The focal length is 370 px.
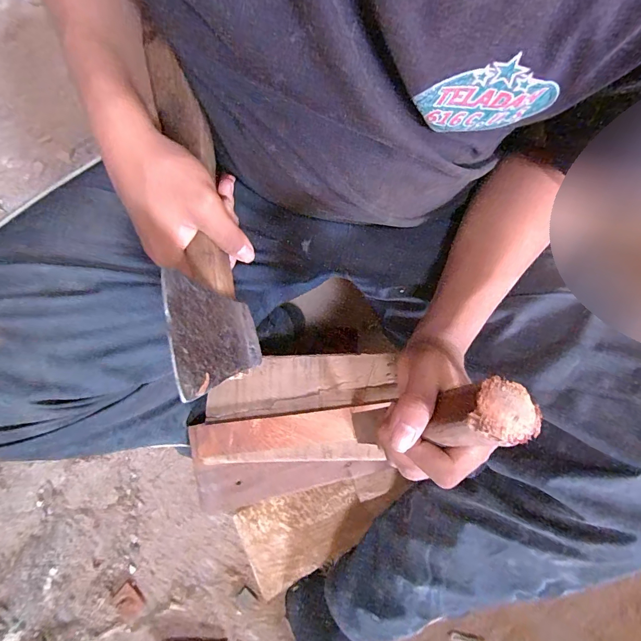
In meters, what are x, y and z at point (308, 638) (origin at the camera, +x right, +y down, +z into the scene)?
(-0.016, 0.418, 0.483)

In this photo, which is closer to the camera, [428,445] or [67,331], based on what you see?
[428,445]

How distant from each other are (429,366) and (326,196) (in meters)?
0.165

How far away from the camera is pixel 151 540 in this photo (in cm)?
59.8

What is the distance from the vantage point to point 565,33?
177 mm

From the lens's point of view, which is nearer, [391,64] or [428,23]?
[428,23]

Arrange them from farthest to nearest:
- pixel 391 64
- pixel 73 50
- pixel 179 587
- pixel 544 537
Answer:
pixel 179 587 > pixel 544 537 > pixel 73 50 > pixel 391 64

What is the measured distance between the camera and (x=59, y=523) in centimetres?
60.7

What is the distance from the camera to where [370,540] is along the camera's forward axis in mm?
476

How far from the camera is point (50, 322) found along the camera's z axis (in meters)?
0.248

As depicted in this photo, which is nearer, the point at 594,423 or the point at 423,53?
the point at 423,53

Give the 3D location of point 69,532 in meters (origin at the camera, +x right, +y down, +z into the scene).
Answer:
(-0.408, 0.345, 0.598)

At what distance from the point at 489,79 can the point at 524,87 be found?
0.070 feet

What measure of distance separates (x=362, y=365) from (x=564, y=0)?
0.341 metres

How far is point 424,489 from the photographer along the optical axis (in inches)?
16.84

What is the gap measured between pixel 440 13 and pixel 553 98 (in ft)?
0.328

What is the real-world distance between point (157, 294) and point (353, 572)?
423mm

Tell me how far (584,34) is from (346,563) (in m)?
0.569

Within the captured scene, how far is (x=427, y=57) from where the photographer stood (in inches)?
7.47

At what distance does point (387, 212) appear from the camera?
32.2cm

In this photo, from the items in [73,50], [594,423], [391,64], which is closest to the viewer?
[391,64]

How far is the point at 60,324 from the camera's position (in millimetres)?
251

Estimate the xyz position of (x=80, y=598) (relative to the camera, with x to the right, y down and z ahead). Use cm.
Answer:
(-37.5, 43.4, 57.4)
